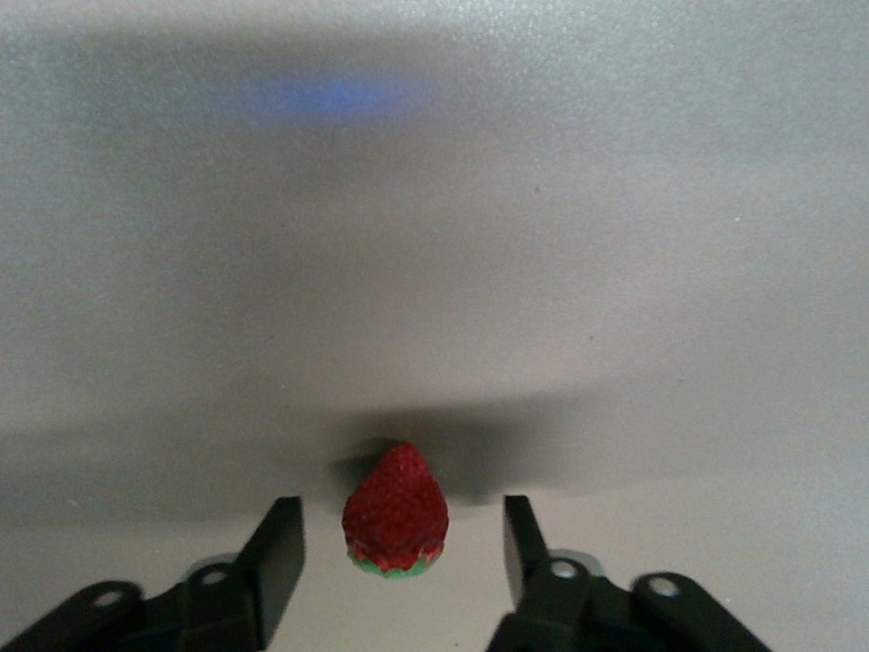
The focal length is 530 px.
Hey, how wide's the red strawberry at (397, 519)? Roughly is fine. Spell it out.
thirty-one millimetres

